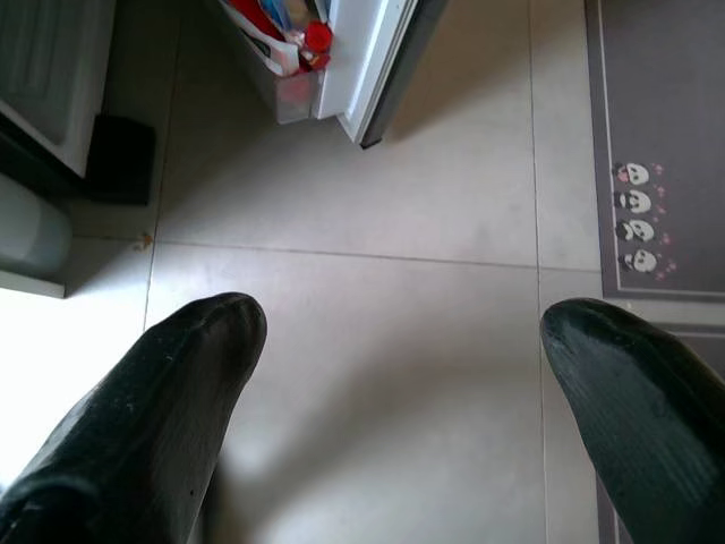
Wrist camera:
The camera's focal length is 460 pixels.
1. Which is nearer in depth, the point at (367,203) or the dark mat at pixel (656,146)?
the point at (367,203)
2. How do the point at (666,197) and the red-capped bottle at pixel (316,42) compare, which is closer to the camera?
the red-capped bottle at pixel (316,42)
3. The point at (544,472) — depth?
about 26.8 in
